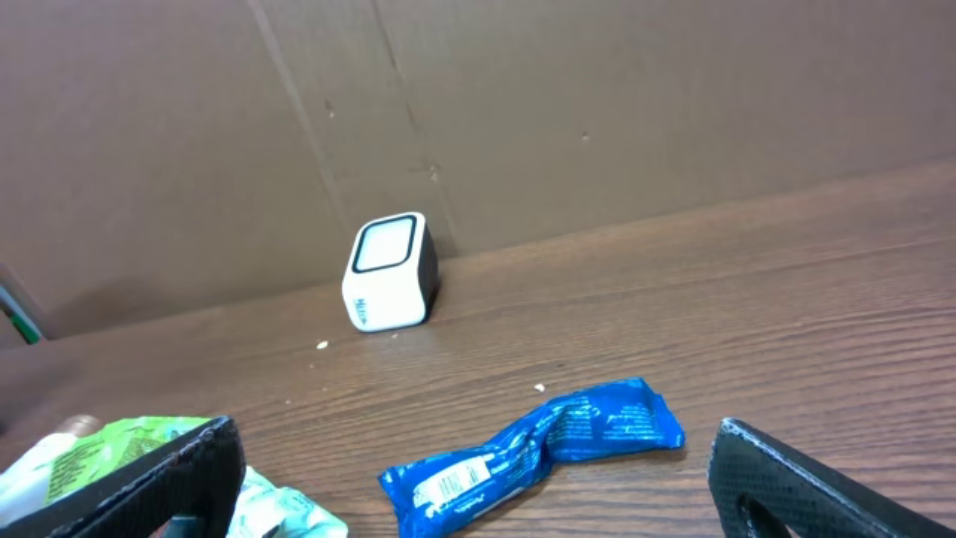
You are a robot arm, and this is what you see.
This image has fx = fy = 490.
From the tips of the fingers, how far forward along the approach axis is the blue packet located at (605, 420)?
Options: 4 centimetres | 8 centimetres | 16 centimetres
16 centimetres
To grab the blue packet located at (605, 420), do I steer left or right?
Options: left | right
right
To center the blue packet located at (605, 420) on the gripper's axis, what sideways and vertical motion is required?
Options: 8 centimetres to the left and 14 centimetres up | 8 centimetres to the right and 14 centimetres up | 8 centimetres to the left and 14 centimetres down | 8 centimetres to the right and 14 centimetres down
8 centimetres to the right and 14 centimetres down
